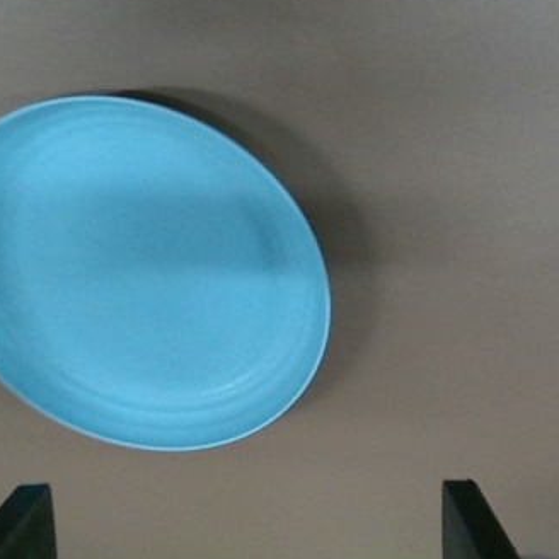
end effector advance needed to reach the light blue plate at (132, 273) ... 185 millimeters.
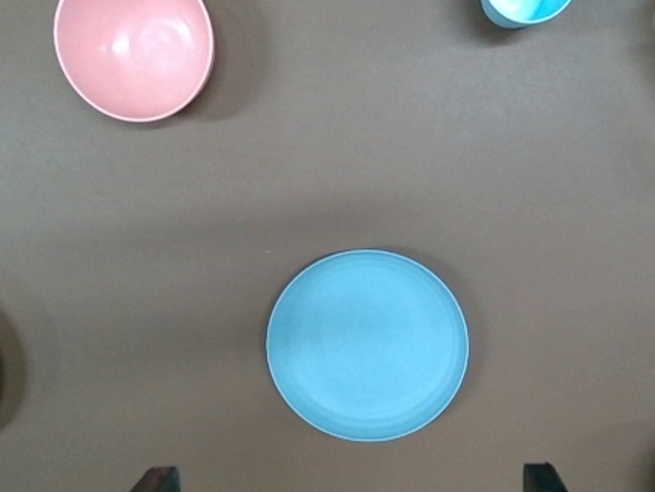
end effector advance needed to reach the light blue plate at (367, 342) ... 423 millimeters.
